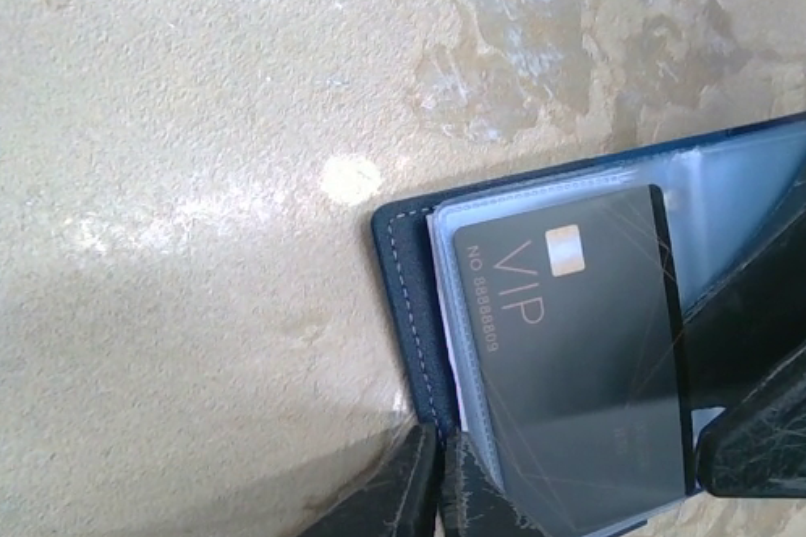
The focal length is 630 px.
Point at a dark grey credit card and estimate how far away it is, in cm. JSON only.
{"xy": [570, 285], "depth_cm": 15.2}
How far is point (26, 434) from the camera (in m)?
0.110
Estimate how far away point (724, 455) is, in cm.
11.9
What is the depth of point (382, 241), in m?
0.140
